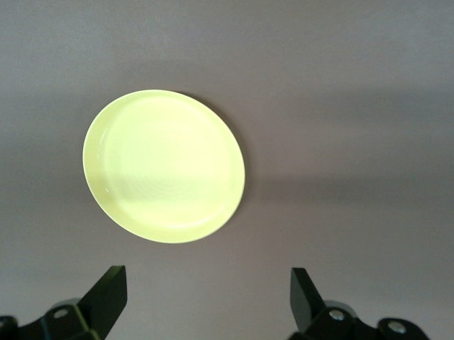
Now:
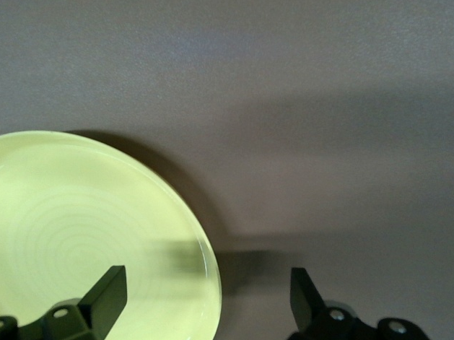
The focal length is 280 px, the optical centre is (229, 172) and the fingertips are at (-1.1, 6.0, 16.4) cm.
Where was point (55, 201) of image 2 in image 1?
[156, 129]
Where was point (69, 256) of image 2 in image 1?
[157, 161]
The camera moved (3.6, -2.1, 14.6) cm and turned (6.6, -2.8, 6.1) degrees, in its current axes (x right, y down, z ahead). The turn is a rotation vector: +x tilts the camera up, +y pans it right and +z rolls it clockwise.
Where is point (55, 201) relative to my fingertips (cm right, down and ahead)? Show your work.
Match in image 1: (156, 129)
Lens distortion: small
Without the rotation = (156, 129) rotated by (-6.6, 2.8, -6.1) degrees = (169, 169)
Disparity in x = 169 - 55 = 114 px
Pixels from centre = 169 - 229 = -60 px
Depth = (focal length × move right - pixels from centre × move ahead) / disparity = (280 × 3.6 - (-60) × 14.6) / 114 = (1008 - (-876)) / 114 = 1884 / 114 = 16.5 cm
Right of the camera ≈ -10.4 cm
Down from the camera ≈ 1.7 cm
From the fingertips = (right, down, depth) - fingertips = (-10.4, 1.7, 16.5) - (-1.1, 6.0, 16.4) = (-9.3, -4.3, 0.1) cm
Between the fingers? no
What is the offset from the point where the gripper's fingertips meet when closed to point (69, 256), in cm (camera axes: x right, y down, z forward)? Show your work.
Match in image 1: (157, 161)
Lens distortion: small
Without the rotation = (157, 161) rotated by (-6.6, 2.8, -6.1) degrees = (172, 200)
Disparity in x = 172 - 69 = 103 px
Pixels from centre = 172 - 229 = -57 px
Depth = (focal length × move right - pixels from centre × move ahead) / disparity = (280 × 3.6 - (-57) × 14.6) / 103 = (1008 - (-832.2)) / 103 = 1840.2 / 103 = 17.9 cm
Right of the camera ≈ -10.4 cm
Down from the camera ≈ 5.4 cm
From the fingertips = (right, down, depth) - fingertips = (-10.4, 5.4, 17.9) - (-1.1, 6.0, 16.4) = (-9.3, -0.6, 1.5) cm
Between the fingers? no
